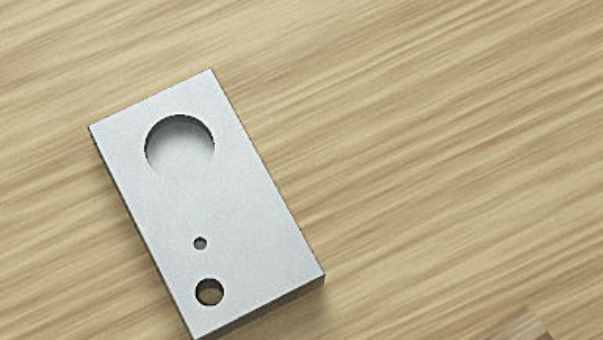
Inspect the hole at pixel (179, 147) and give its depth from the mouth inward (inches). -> 0.3
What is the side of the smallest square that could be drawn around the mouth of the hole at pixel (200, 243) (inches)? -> 0.2
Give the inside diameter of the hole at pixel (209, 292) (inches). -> 0.4
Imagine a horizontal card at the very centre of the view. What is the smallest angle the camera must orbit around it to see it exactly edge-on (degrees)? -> 71
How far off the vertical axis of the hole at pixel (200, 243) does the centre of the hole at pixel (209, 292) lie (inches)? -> 0.7
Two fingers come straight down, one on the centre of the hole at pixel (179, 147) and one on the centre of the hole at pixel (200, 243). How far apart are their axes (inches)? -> 1.4
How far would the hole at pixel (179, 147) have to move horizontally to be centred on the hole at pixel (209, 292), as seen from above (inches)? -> 2.1
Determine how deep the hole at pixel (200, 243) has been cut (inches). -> 0.2
